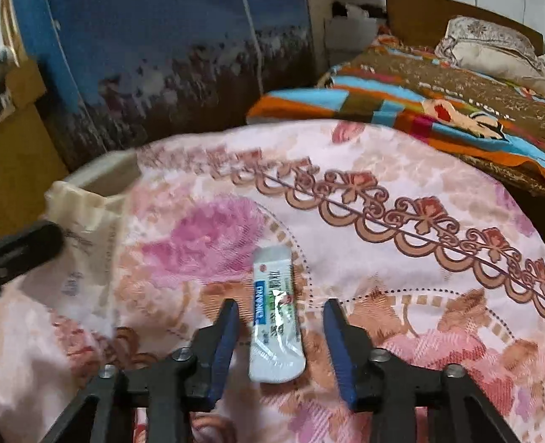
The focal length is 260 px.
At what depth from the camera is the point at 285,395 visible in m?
0.092

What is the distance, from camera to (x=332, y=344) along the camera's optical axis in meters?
0.090

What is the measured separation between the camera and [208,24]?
76.0 cm

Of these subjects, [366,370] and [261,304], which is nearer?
[366,370]

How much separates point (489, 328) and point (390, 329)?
0.055m

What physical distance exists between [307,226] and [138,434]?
0.486ft

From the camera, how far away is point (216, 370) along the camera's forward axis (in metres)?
0.071

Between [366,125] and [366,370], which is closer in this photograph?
[366,370]

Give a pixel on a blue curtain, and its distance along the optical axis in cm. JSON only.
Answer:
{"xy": [162, 42], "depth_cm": 65.8}

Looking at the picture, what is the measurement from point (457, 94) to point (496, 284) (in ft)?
3.091

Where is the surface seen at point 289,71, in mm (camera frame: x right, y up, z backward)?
(92, 862, -1314)

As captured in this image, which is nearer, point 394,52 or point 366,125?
point 366,125

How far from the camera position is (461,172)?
0.496ft

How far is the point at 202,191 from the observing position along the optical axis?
19.7cm

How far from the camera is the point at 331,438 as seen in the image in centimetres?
7.7

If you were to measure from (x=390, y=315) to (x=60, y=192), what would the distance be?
17.5 centimetres

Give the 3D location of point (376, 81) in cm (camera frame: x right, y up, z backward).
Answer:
(31.5, 43.7, -67.4)

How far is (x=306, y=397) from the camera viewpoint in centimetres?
9.1
